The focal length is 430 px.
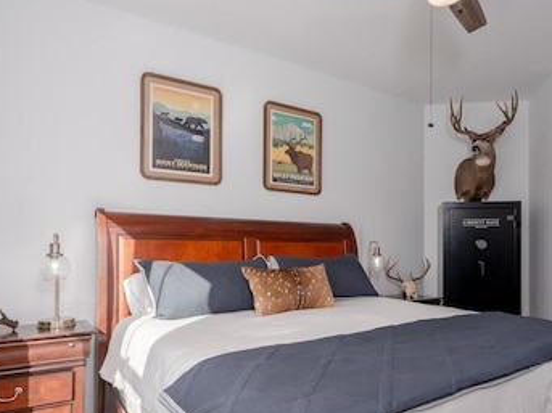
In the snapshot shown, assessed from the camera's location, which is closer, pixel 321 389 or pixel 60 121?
pixel 321 389

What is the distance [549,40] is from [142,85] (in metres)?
3.05

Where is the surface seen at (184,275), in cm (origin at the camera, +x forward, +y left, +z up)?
(255, 52, -42)

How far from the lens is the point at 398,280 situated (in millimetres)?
4232

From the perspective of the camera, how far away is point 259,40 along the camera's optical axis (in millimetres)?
3505

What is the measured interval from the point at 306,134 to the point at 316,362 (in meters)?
2.79

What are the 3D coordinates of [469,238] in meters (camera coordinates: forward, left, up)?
(4.12, -1.96, -0.33)

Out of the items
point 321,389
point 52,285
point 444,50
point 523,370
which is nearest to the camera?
point 321,389

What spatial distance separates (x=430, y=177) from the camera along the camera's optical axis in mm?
4675

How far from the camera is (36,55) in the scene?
2.91 metres

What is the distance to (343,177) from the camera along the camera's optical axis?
162 inches

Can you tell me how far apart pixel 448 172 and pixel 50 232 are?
3.77 metres

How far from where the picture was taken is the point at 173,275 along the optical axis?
2538 mm

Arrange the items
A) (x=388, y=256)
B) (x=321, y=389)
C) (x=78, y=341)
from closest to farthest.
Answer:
(x=321, y=389)
(x=78, y=341)
(x=388, y=256)

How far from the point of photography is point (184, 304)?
2.43 meters

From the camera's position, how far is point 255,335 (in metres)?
1.86

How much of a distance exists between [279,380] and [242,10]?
8.62ft

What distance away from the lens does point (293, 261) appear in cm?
309

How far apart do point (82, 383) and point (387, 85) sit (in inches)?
141

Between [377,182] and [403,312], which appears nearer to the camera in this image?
[403,312]

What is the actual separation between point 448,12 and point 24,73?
270 cm

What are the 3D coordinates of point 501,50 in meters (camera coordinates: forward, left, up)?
(3.42, -1.82, 1.24)

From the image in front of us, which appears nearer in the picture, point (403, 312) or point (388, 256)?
point (403, 312)
